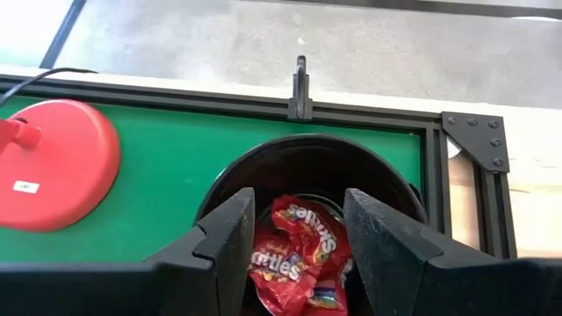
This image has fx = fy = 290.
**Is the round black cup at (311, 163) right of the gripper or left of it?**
right

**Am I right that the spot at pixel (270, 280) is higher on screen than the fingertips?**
no

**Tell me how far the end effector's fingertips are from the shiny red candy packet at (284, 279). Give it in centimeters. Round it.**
14 centimeters

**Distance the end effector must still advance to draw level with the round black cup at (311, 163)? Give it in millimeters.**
117 millimeters

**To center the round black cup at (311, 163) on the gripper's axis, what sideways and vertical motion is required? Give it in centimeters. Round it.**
right by 1 centimeter and down by 3 centimeters

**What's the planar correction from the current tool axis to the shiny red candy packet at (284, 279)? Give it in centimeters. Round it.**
left by 1 centimeter; down by 12 centimeters

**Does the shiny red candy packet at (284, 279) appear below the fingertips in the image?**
yes

